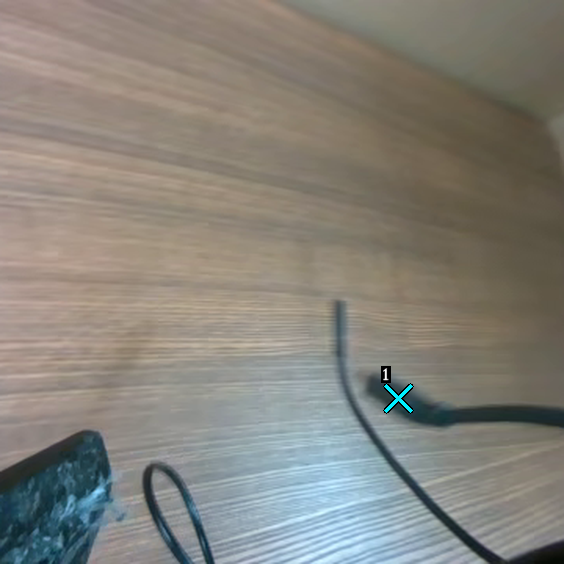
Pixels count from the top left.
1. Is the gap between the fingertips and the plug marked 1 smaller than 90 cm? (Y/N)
Y.
